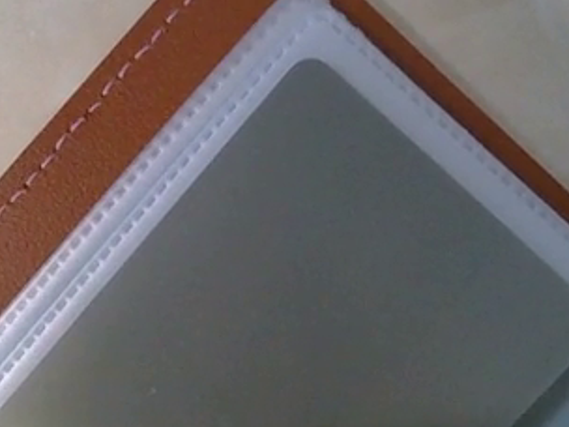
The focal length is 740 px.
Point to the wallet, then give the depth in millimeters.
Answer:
[307,291], 94 millimeters

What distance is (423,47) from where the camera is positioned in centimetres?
10.1

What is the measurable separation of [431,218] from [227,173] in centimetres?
2.6

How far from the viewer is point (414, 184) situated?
95mm

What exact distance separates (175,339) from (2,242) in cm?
2.6

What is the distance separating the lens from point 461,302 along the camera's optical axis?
3.73 inches

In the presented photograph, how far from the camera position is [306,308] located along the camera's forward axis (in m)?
0.09

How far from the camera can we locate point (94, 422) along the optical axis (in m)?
0.09

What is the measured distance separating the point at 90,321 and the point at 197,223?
1.9cm

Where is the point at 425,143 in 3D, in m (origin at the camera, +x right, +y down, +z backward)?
(0.018, -0.009, -0.096)

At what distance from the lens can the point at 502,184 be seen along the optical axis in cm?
9.8

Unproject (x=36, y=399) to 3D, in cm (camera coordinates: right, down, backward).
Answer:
(-3.3, 2.5, -9.4)

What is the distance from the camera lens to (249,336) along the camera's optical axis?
9.4cm

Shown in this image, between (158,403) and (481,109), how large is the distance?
0.06 m

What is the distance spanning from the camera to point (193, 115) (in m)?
0.10
